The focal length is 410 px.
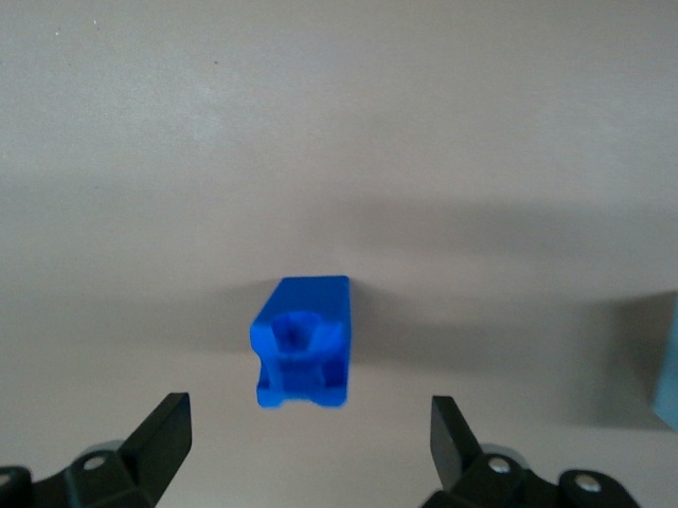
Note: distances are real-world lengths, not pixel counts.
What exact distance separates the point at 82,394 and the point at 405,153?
11.48 inches

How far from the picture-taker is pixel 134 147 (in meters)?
0.261

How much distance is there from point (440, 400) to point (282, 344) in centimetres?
8.4

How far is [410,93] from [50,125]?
0.231 m

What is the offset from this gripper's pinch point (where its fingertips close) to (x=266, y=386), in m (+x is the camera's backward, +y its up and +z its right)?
(-0.045, -0.012, -0.028)

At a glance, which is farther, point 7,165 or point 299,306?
point 7,165

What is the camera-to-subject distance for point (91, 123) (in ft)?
0.850

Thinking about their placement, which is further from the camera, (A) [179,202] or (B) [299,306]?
(A) [179,202]

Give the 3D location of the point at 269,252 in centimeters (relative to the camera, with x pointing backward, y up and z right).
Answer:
(-27.2, 0.1, -4.9)

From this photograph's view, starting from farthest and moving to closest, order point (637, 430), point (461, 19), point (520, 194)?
1. point (637, 430)
2. point (520, 194)
3. point (461, 19)

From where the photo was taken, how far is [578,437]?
0.292m

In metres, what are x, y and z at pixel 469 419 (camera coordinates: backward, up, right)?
(-0.293, -0.119, 0.091)

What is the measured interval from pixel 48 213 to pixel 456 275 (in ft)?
0.910

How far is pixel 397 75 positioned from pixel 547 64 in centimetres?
8.8

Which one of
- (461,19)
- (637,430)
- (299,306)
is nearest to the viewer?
(299,306)

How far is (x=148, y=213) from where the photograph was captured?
27.0 centimetres

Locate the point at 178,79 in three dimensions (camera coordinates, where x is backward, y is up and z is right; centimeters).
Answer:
(-25.1, 10.8, -10.2)

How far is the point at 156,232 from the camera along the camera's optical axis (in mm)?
273

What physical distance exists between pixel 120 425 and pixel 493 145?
1.092ft

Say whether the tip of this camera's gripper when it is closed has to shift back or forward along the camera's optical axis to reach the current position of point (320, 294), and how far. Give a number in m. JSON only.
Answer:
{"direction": "forward", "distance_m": 0.078}

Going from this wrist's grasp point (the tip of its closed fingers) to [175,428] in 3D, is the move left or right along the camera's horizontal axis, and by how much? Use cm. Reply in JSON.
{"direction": "left", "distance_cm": 4.2}

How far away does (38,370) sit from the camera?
0.300m

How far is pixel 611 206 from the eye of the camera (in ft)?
0.839

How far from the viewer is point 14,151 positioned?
0.265 m

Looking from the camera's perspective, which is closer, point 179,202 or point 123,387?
point 179,202

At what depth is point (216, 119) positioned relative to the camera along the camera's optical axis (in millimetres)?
255

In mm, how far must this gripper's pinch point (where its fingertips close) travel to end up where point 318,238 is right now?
131
